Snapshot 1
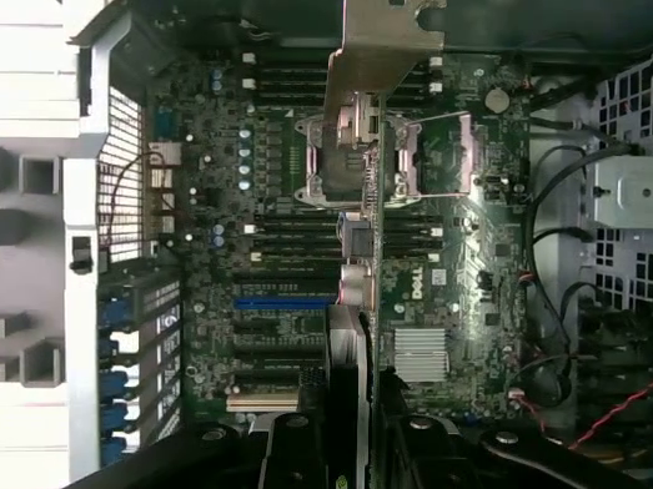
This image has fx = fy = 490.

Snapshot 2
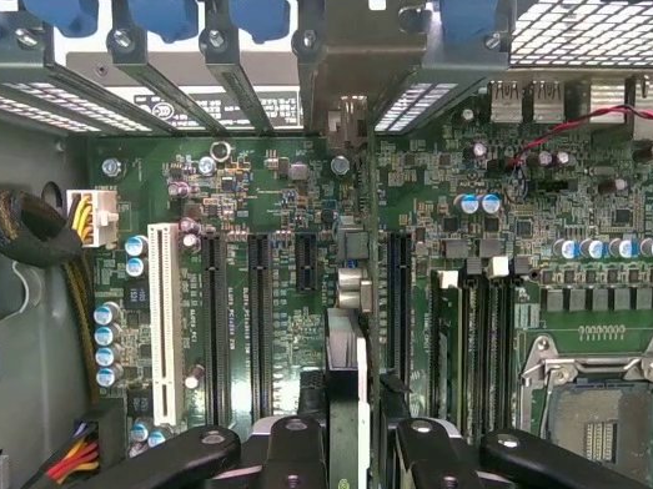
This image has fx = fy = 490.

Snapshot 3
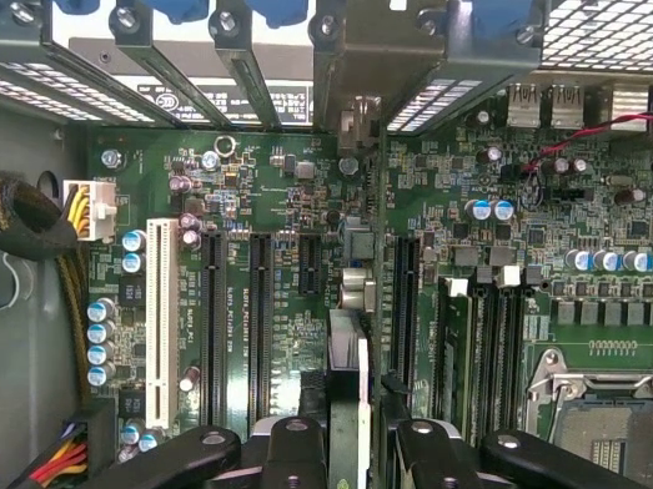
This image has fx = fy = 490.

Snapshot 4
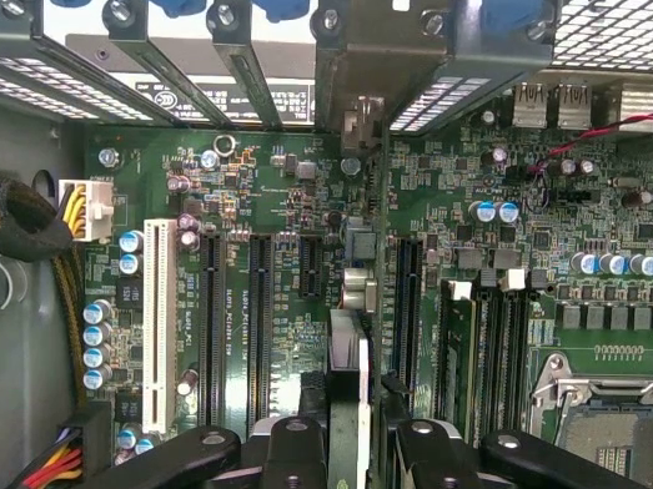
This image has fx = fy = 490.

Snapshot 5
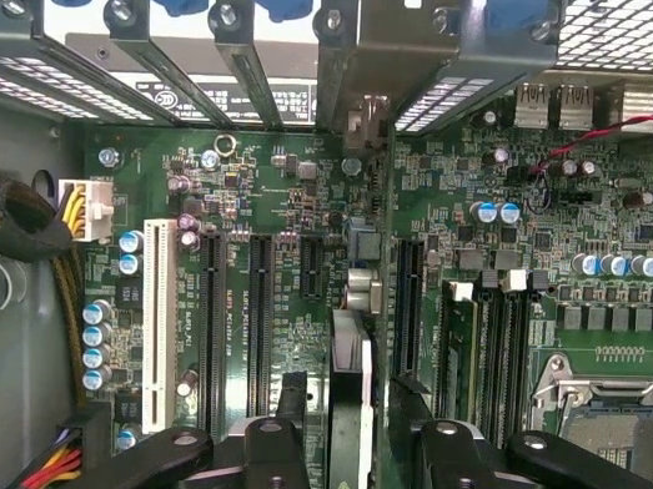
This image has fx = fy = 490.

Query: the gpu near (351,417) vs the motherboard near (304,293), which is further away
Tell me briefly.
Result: The motherboard, I'd say.
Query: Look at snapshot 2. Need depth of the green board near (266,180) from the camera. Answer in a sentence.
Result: The camera is 21.7 cm from the green board near (266,180).
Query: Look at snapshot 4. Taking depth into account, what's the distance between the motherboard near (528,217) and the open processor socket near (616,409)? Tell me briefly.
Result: Close to 9.4 cm.
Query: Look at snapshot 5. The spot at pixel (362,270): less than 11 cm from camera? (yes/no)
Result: No.
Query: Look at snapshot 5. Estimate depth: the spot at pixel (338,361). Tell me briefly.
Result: About 13.7 cm from the camera.
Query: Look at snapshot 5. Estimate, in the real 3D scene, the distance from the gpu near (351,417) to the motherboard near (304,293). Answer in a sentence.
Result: It comes to 7.7 cm.
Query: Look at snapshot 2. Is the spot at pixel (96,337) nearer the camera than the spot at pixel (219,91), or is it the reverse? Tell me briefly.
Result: The spot at pixel (219,91), it seems.
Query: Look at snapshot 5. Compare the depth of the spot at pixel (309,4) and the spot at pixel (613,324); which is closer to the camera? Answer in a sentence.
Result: The spot at pixel (309,4) is the nearer one.
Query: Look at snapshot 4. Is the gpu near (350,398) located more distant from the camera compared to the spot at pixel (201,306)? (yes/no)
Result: No.
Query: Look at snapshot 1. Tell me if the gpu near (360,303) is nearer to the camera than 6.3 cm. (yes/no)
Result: No.
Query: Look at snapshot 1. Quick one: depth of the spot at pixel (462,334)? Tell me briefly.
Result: Looks like 41.0 cm.
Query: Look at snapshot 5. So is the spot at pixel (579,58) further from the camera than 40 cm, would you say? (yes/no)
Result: No.
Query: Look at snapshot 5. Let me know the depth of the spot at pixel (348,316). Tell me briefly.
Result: 15.3 cm.
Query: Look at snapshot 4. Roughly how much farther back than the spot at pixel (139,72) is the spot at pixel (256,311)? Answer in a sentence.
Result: Depth difference is 8.4 cm.
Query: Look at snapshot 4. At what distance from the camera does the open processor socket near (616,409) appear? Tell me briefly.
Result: Approximately 21.5 cm.
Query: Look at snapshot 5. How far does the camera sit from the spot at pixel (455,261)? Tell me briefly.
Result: Looks like 20.9 cm.
